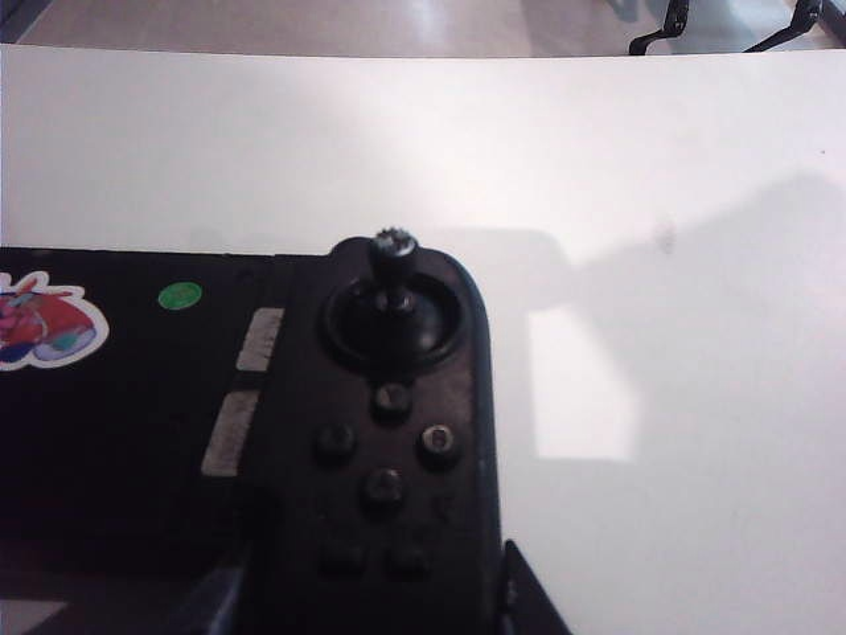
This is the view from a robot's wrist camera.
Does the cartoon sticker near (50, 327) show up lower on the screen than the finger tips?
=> No.
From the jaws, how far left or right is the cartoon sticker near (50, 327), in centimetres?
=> About 8 centimetres to the left.
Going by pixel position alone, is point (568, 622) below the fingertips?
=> Yes.
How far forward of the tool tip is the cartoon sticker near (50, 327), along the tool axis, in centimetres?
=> 5 centimetres forward.
